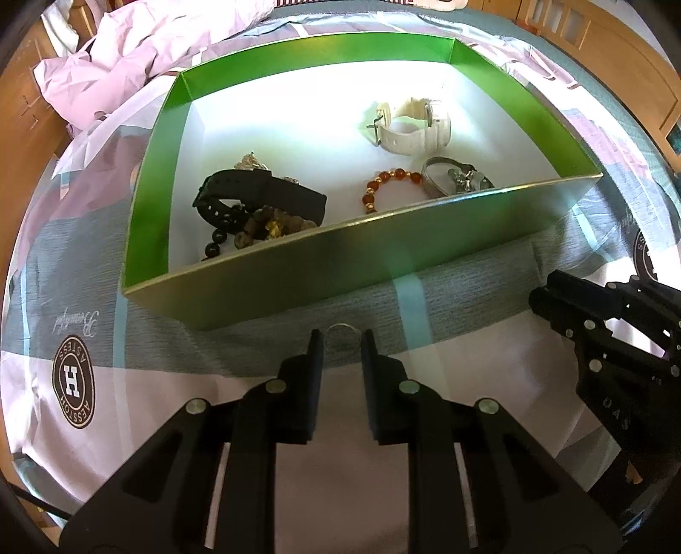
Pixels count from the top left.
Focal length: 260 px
Q: Is the surface at column 538, row 411 more remote from the camera than the surface at column 115, row 270?
(1) No
(2) Yes
A: 1
Q: What's the camera depth reading for the surface at column 407, row 492?
(1) 5.4 cm
(2) 2.8 cm
(3) 19.6 cm
(4) 10.3 cm
A: 4
Q: Guess how far the surface at column 493, row 301 is from the lens.
(1) 10.0 cm
(2) 14.3 cm
A: 2
Q: What is the true 3D distance from the surface at column 407, row 492 to the surface at column 538, row 411?
(1) 21.2 cm
(2) 14.3 cm
(3) 6.6 cm
(4) 9.7 cm
A: 4
Q: Tell me the distance from the viewpoint to the surface at column 507, row 241.
(1) 8.0 cm
(2) 15.5 cm
A: 2
Q: Please report the distance between the lens and the surface at column 157, row 192.
(1) 6.0 cm
(2) 11.2 cm
(3) 1.7 cm
(4) 3.2 cm
A: 2
Q: What depth would a depth sensor at the camera report for the surface at column 512, row 359?
(1) 19.6 cm
(2) 8.5 cm
(3) 12.9 cm
A: 3
